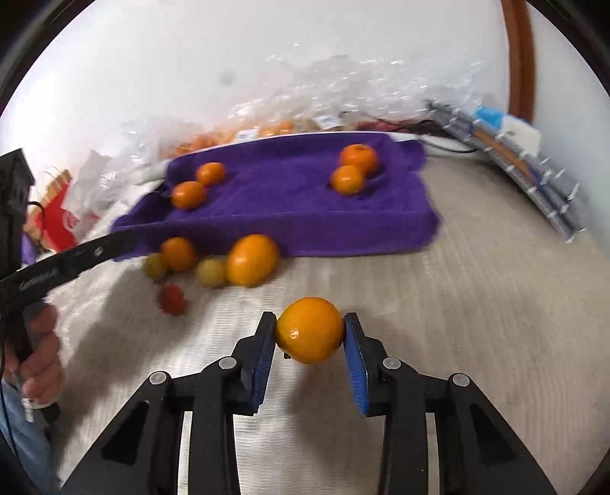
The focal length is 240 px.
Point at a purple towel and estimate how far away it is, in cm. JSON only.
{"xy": [276, 191], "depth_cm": 26.1}
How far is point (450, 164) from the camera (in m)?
0.292
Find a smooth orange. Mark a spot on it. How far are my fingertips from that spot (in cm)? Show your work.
Where the fingertips would meet: at (311, 323), depth ≈ 12.9 cm
Smooth orange: at (310, 329), depth ≈ 9.8 cm
Ahead = object depth − fingertip depth = 9.8 − 12.9 = -3.1 cm
Right of the fingertips ≈ -0.1 cm
Down from the fingertips ≈ -0.6 cm
Distance = √(ahead² + right² + down²) = √((-3.1)² + (-0.1)² + (-0.6)²) = 3.2 cm
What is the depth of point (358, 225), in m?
0.165
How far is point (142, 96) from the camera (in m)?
0.382
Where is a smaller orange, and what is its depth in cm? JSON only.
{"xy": [348, 181], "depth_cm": 21.9}
